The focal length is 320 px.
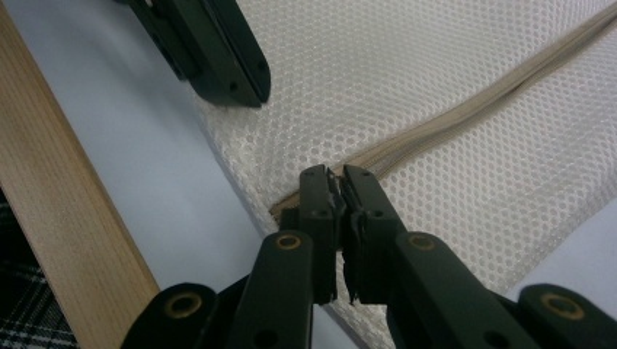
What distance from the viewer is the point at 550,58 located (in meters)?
0.162

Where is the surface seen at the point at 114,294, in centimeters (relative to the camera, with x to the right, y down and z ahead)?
(-7.0, 4.4, 11.4)

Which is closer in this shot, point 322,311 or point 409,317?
point 409,317

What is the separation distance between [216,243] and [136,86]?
0.069 meters

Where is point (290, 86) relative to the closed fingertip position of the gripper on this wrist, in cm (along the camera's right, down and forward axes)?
(-1.5, -3.9, 0.5)

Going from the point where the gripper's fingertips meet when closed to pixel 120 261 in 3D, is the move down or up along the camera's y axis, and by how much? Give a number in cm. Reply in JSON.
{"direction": "down", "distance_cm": 2.6}

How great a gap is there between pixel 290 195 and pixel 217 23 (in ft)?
0.176

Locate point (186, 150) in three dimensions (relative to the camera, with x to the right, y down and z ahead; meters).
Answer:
(-0.046, -0.009, 0.120)

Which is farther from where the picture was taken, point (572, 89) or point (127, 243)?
point (572, 89)

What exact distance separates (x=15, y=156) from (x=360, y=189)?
0.131 metres

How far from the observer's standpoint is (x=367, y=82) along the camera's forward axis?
0.129m

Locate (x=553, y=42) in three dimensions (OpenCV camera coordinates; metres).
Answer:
(0.129, -0.069, 0.165)

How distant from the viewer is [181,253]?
0.110 meters

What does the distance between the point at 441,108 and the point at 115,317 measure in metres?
0.154

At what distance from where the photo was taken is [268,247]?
6.7 cm

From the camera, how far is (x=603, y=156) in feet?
0.478

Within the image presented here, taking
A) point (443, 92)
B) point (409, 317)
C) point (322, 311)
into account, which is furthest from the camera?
point (443, 92)

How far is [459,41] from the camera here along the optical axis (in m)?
0.157

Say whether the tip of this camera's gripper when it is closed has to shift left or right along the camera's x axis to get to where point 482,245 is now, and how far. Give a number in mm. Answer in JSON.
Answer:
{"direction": "right", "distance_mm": 52}

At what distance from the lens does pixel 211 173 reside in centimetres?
12.0

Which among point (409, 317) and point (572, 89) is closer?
point (409, 317)

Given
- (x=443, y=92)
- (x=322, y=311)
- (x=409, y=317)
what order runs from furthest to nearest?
(x=443, y=92) > (x=322, y=311) > (x=409, y=317)

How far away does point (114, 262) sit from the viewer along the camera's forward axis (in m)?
0.117

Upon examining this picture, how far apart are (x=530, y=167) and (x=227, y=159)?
0.409 ft

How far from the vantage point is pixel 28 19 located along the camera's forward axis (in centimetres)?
12.2

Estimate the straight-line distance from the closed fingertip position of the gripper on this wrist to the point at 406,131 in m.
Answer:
0.036
